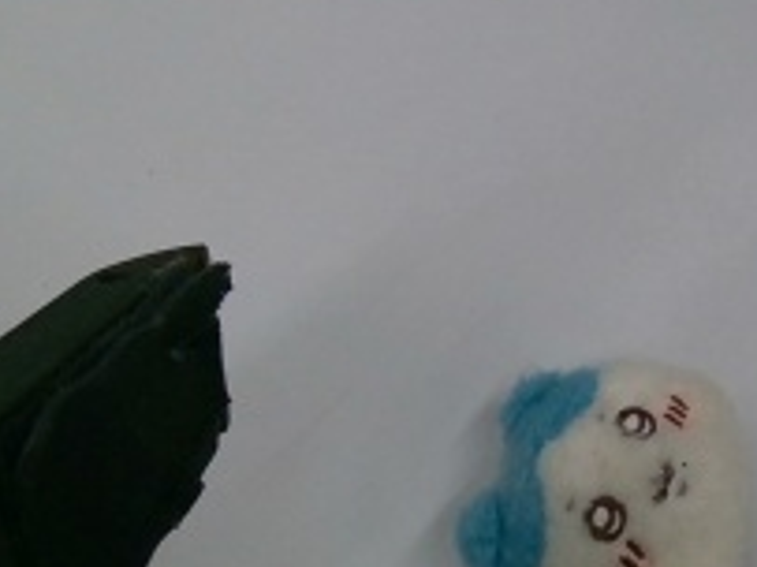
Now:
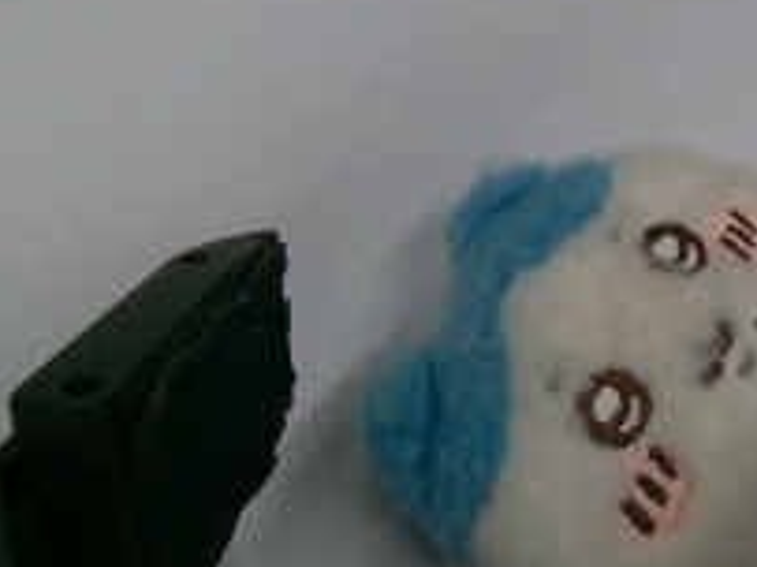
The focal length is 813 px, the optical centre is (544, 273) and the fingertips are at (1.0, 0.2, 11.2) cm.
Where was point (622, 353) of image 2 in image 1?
[608, 486]
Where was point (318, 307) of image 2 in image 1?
[418, 472]
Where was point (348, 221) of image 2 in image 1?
[432, 416]
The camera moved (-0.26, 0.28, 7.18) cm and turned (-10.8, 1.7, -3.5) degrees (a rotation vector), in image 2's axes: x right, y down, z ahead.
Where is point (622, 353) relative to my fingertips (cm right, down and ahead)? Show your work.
In image 1: (608, 486)
Lens distortion: small
Corrected for the turn = (608, 486) rotated by (10.8, -1.7, 3.5) degrees = (574, 331)
Parallax in x = 574 − 622 = -48 px
Pixels from centre = 574 − 544 = 30 px
Depth = (focal length × move right − pixels from centre × move ahead) ÷ parallax = (813 × (-0.26) − 30 × 7.18) ÷ (-48) = (-211.38 − 215.4) ÷ (-48) = -426.78 ÷ (-48) = 8.9 cm
Right of the camera = (x − centre x) × depth ÷ focal length = (622 − 544) × 8.9 ÷ 813 = 0.9 cm
Down from the camera = (y − centre y) × depth ÷ focal length = (353 − 273) × 8.9 ÷ 813 = 0.9 cm
Offset = (right, down, depth) − fingertips = (0.9, 0.9, 8.9) − (1.0, 0.2, 11.2) = (-0.1, 0.7, -2.3) cm
Between the fingers? yes
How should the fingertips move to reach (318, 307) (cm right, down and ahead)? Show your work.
In image 1: (418, 472)
Lens distortion: small
Corrected for the turn = (418, 472) rotated by (10.8, -1.7, 3.5) degrees = (390, 307)
Parallax in x = 390 − 318 = 72 px
Pixels from centre = 390 − 544 = -154 px
Depth = (focal length × move right − pixels from centre × move ahead) ÷ parallax = (813 × (-0.26) − (-154) × 7.18) ÷ 72 = (-211.38 − (-1105.72)) ÷ 72 = 894.34 ÷ 72 = 12.4 cm
Right of the camera = (x − centre x) × depth ÷ focal length = (318 − 544) × 12.4 ÷ 813 = -3.4 cm
Down from the camera = (y − centre y) × depth ÷ focal length = (307 − 273) × 12.4 ÷ 813 = 0.5 cm
Offset = (right, down, depth) − fingertips = (-3.4, 0.5, 12.4) − (1.0, 0.2, 11.2) = (-4.4, 0.3, 1.2) cm
Between the fingers? maybe
